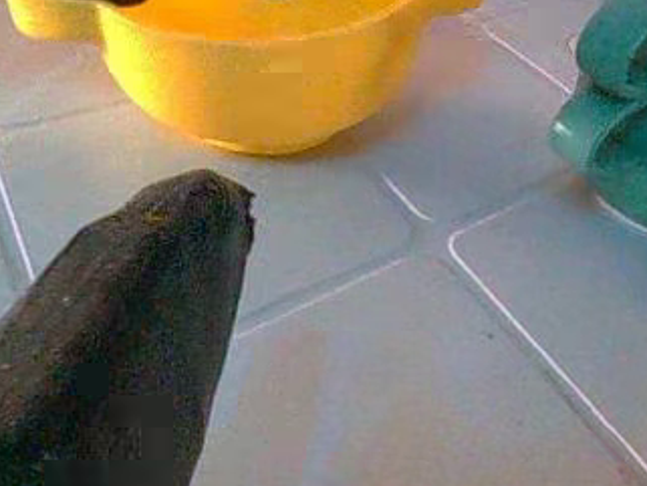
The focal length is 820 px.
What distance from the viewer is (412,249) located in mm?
237

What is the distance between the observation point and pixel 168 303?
0.078 metres

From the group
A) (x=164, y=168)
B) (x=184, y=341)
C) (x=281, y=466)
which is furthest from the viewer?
(x=164, y=168)

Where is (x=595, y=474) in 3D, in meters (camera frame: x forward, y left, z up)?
(0.181, -0.061, -0.052)

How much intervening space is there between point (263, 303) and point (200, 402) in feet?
0.410

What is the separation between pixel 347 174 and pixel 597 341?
3.72 inches

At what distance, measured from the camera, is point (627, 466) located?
184 millimetres

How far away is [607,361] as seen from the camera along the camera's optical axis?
0.208 m

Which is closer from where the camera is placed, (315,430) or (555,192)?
(315,430)

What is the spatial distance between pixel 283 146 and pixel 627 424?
0.402 ft

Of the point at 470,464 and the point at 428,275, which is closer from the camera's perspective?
the point at 470,464

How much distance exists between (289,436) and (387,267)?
2.48 inches

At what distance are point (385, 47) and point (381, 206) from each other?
51mm

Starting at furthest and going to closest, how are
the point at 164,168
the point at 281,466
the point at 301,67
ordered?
1. the point at 164,168
2. the point at 301,67
3. the point at 281,466

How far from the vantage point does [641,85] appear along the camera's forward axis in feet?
0.673

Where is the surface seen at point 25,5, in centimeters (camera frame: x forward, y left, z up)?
(22.4, 7.9, 6.4)

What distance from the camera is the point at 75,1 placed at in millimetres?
223

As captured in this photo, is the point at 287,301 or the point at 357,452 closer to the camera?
the point at 357,452

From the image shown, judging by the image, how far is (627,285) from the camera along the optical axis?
232 mm

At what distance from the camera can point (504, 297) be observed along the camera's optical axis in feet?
0.735

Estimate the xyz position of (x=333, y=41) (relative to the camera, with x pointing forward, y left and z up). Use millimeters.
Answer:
(209, -2, 52)

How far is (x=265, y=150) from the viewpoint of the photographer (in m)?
0.246

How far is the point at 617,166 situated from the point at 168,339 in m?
0.182
